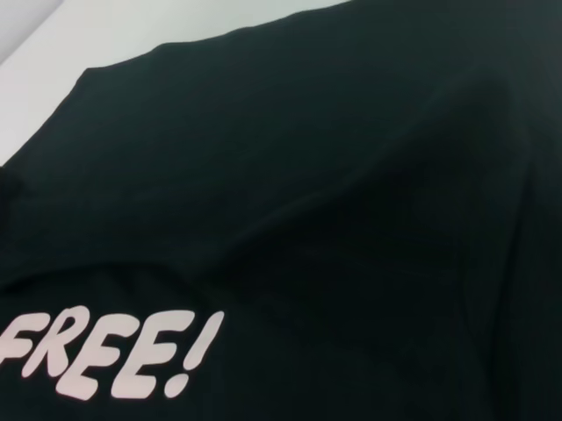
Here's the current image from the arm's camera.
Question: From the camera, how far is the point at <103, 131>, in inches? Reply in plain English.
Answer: Looks like 20.7 inches.

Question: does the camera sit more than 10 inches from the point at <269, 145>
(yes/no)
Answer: Yes

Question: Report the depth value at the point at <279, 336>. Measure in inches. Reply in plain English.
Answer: Somewhere near 10.7 inches.

